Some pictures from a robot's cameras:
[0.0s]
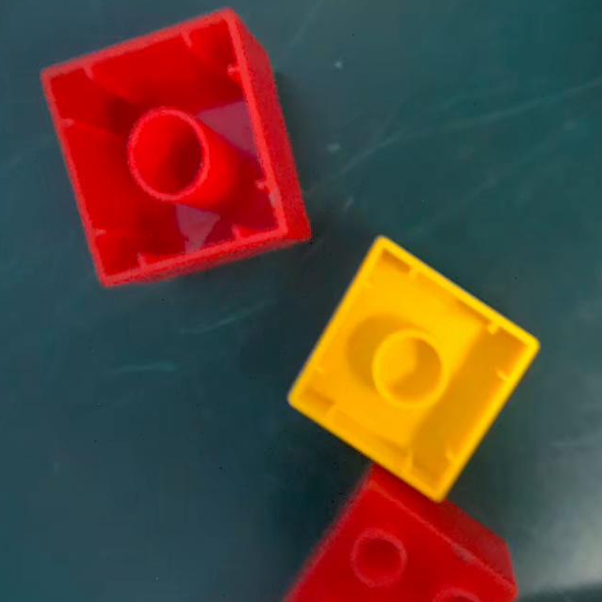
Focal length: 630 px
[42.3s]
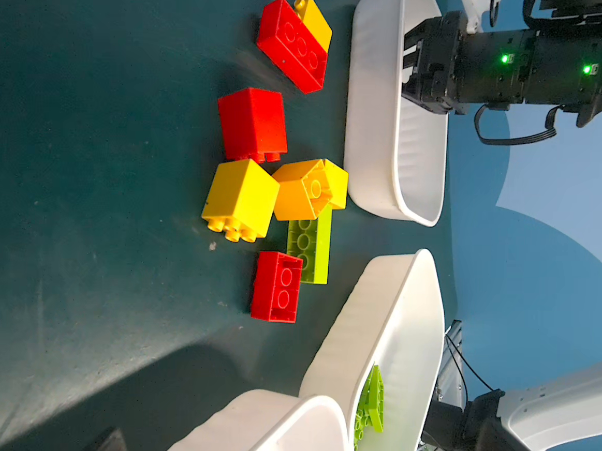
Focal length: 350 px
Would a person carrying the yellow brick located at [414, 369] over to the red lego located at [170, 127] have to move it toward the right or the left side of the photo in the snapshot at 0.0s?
left
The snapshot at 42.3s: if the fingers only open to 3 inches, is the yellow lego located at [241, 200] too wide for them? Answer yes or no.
No.
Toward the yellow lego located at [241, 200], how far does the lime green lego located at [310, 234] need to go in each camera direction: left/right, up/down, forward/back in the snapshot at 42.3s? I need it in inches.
left: 1.7; up: 0.8; back: 2.9
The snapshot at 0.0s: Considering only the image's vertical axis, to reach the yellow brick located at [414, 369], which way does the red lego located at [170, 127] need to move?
down
